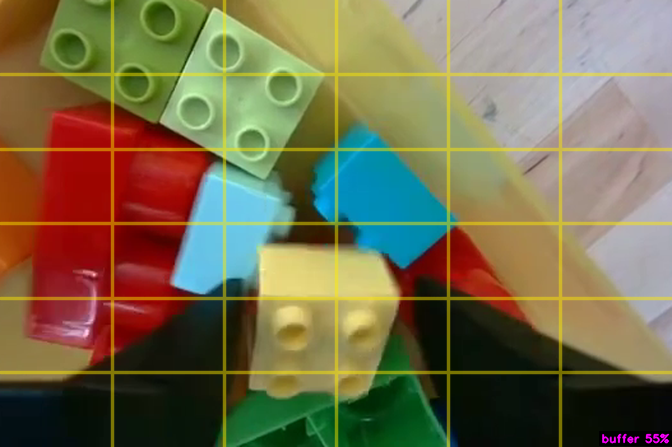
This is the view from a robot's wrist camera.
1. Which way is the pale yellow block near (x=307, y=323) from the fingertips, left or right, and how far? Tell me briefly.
Should be 0.6 centimeters to the left.
